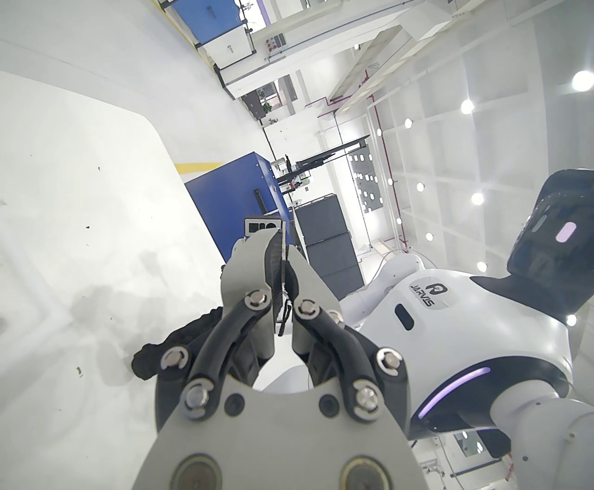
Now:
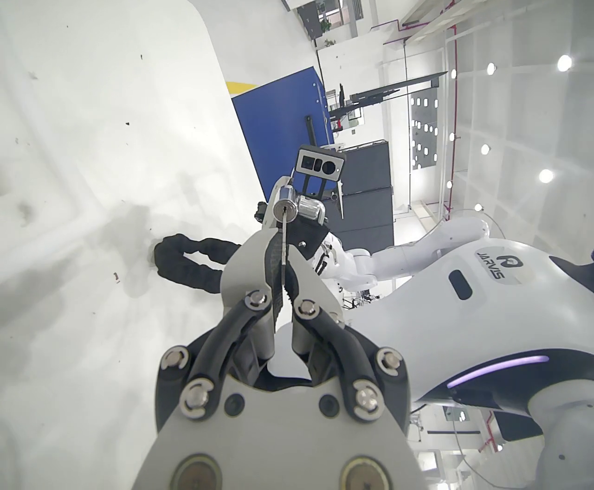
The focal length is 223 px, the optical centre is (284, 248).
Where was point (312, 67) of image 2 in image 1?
[253, 152]
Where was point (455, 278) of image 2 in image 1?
[399, 311]
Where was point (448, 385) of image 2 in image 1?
[419, 416]
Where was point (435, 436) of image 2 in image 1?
[460, 477]
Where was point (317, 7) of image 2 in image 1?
[258, 94]
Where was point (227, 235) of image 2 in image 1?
[190, 309]
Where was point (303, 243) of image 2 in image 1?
hidden
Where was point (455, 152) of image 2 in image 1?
[396, 194]
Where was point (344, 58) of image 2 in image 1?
[287, 131]
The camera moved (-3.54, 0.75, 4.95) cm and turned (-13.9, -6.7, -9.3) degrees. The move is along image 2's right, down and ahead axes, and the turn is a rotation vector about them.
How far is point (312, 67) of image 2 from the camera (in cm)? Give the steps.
Same point in image 1: (253, 152)
Lens distortion: too large to triangulate
Estimated depth ≈ 69.8 cm
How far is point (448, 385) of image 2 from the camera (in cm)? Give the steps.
Same point in image 1: (419, 416)
Lens distortion: too large to triangulate
Estimated depth ≈ 33.8 cm
